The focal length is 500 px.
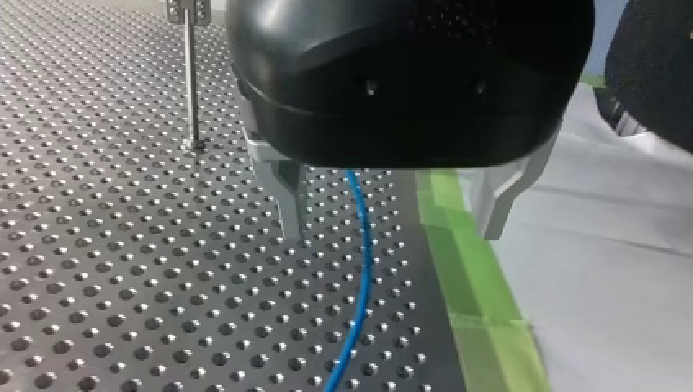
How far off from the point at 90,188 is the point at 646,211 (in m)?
0.483

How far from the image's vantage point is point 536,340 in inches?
12.28

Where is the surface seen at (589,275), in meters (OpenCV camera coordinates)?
(0.179, 0.048, 0.377)

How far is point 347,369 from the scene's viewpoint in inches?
10.70

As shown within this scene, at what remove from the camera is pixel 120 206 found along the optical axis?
13.80 inches

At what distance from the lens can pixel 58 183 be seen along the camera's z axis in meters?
0.364

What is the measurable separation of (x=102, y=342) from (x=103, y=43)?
44.2 centimetres

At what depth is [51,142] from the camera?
401 millimetres

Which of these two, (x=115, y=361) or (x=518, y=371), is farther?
(x=518, y=371)

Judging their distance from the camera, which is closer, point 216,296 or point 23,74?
point 216,296

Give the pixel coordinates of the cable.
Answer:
(366, 270)

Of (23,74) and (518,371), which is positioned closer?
(518,371)

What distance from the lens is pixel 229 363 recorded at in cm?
26.3

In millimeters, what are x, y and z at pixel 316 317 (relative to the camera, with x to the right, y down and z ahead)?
(-22, 64, 298)

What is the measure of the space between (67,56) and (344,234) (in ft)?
1.285

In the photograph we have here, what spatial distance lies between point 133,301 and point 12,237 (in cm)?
10.0

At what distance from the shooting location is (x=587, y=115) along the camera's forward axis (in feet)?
2.326

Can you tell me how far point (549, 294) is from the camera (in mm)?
350
